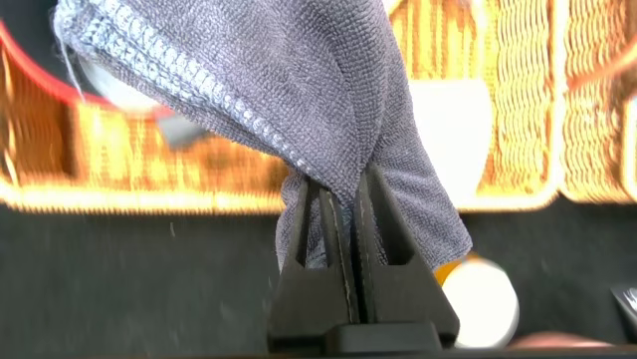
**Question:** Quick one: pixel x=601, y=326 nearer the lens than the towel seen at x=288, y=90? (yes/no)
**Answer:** No.

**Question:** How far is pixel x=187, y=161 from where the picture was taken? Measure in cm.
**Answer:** I'd say 26.2 cm.

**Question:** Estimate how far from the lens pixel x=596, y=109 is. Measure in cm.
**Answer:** It's roughly 29.9 cm from the lens.

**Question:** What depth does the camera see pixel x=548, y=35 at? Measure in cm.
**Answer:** Roughly 26.9 cm from the viewpoint.

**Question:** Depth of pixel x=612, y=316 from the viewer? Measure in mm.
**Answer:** About 345 mm.

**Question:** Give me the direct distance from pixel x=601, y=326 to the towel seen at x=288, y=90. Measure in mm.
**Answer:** 442 mm

